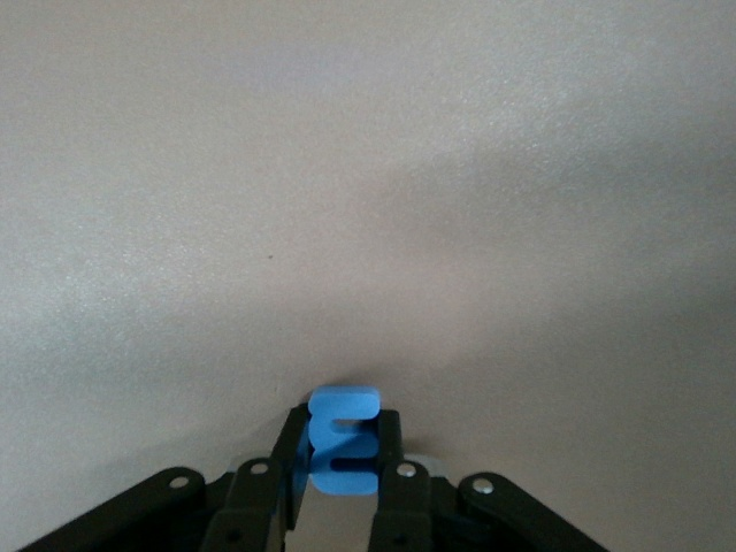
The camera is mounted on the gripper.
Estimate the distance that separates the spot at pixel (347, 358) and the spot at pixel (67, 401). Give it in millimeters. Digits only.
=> 101
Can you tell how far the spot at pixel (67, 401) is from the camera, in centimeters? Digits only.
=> 15.7
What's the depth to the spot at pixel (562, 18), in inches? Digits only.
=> 5.5
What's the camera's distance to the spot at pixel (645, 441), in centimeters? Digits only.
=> 15.7
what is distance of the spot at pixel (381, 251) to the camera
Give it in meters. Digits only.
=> 0.150
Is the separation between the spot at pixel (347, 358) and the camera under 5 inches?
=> no
